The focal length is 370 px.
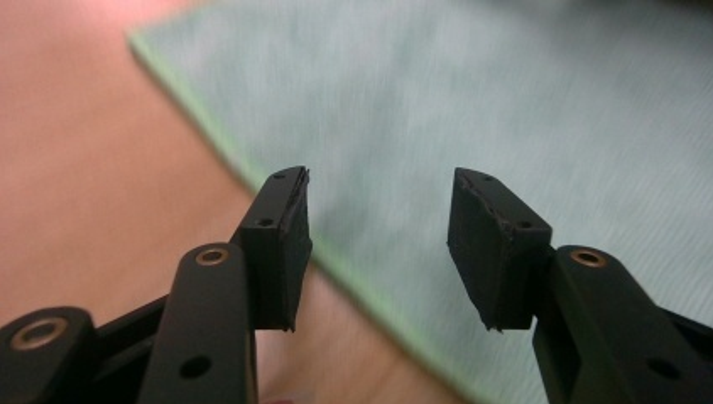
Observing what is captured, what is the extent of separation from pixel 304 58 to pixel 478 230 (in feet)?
0.394

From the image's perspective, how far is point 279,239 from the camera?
7.4 cm

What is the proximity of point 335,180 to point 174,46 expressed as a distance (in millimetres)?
100

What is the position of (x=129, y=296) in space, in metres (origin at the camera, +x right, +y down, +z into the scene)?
(-0.070, 0.029, 0.112)

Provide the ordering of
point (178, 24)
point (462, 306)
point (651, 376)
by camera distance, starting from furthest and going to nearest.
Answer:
point (178, 24), point (462, 306), point (651, 376)

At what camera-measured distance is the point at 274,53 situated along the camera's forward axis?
0.167m

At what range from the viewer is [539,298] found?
75 mm

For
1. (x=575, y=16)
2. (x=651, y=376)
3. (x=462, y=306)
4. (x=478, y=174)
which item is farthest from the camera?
(x=575, y=16)

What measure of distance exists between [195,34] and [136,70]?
32 mm

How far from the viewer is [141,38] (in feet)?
0.542

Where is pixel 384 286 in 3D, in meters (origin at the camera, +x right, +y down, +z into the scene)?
(0.009, 0.028, 0.120)

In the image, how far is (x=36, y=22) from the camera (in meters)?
0.165

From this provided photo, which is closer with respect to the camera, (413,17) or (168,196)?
(168,196)

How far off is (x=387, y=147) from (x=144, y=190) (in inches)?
3.58

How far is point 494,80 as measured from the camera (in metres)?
0.170

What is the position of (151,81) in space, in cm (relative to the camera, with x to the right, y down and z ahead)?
(-8.6, -5.0, 15.3)

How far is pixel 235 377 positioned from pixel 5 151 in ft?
0.483

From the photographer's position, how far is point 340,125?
5.89 inches

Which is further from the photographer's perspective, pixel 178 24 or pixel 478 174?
pixel 178 24

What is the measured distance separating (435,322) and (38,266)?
0.414 feet

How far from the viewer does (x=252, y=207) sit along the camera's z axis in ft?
0.268

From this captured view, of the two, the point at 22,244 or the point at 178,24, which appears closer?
the point at 22,244

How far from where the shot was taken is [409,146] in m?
0.148
